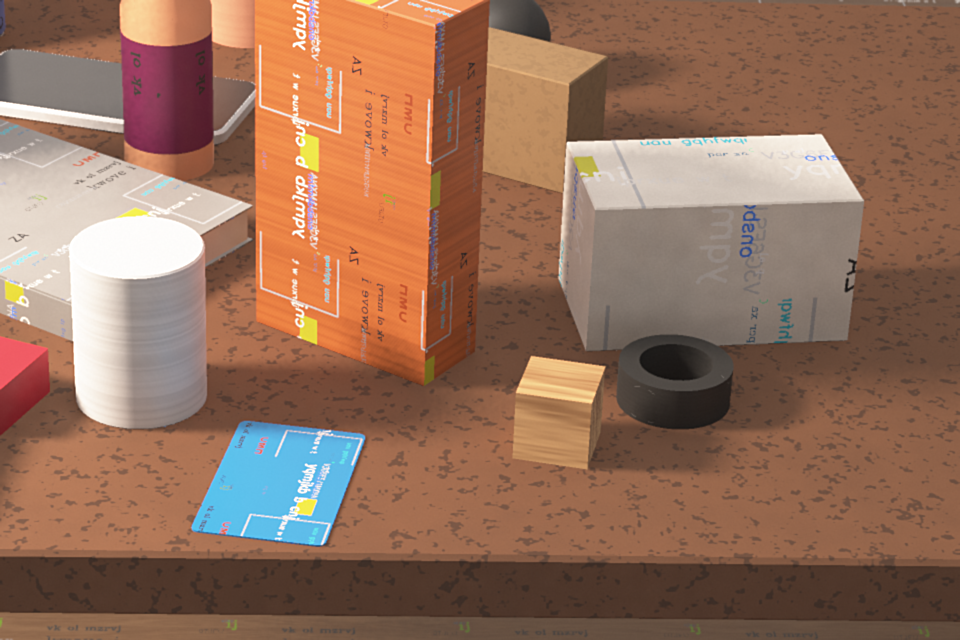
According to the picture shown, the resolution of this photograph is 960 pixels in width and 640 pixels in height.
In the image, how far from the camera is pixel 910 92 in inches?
56.16

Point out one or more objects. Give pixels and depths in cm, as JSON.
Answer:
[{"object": "card", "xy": [280, 484], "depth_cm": 104.8}]

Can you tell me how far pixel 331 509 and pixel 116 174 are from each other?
29.0 centimetres

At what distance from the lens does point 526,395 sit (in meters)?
1.058

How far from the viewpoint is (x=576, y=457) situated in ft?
3.500

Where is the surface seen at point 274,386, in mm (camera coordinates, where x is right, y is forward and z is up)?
(-89, 1118, -29)

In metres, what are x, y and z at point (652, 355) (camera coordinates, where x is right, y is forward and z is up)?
(0.075, 1.125, -0.015)

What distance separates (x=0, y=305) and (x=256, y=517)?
0.207 metres

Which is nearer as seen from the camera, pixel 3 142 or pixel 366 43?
pixel 366 43

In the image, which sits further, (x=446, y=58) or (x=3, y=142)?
(x=3, y=142)

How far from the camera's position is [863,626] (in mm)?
2083

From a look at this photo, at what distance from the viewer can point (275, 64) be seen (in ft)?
3.610

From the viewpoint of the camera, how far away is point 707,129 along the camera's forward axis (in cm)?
137.3

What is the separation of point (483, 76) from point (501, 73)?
20.2cm

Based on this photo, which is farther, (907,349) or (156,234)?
(907,349)

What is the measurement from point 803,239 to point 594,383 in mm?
137

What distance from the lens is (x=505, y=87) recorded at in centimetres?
128.7

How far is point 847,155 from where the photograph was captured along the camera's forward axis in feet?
4.431
